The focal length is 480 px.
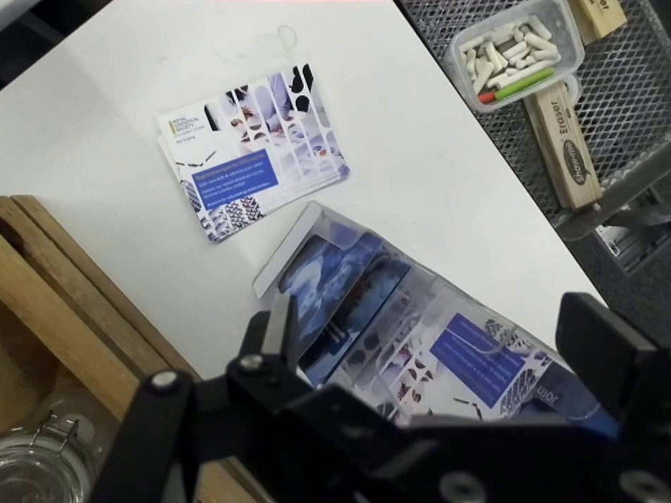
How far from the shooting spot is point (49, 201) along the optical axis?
17.32 inches

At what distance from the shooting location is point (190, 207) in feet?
1.50

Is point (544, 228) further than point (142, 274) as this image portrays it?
Yes

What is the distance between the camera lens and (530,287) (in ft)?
1.67

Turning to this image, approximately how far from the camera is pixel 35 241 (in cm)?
38.2

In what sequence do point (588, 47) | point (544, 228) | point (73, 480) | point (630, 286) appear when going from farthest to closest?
point (630, 286) → point (588, 47) → point (544, 228) → point (73, 480)

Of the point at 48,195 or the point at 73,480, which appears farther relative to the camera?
the point at 48,195

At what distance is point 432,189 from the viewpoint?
1.583 feet

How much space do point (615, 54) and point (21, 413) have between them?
710 millimetres

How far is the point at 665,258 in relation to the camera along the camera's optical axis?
51.86 inches

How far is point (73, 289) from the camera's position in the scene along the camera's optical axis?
14.99 inches

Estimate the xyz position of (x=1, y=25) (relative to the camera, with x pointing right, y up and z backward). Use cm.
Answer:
(-29.0, 19.7, -41.3)

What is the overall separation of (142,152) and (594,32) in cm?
50.3

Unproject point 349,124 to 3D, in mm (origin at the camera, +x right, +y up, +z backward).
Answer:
(14, 123, -463)

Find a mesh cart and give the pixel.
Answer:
[653, 91]

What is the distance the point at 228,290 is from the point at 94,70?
234 mm

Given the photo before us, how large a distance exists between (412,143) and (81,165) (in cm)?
31.4

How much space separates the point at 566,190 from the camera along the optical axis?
56.3 centimetres
